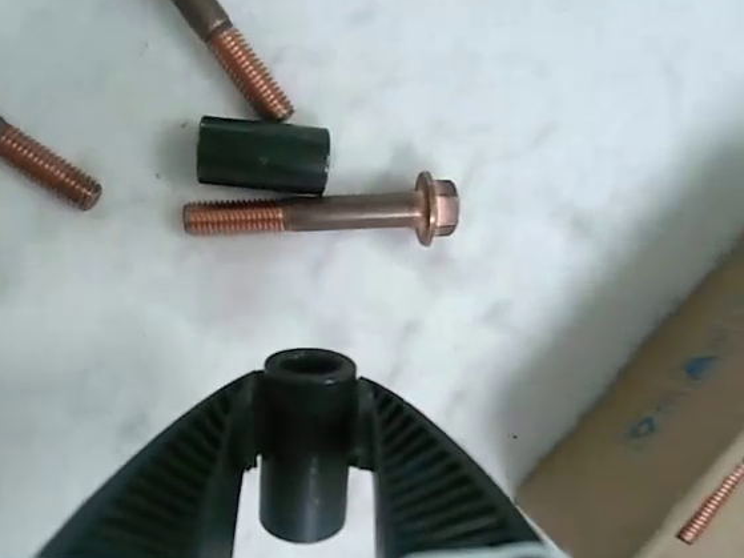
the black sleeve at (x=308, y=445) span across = 2 cm.
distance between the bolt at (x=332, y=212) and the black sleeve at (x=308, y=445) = 6 cm.
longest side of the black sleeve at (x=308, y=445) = 4 cm.
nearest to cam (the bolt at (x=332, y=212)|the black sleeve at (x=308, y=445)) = The black sleeve.
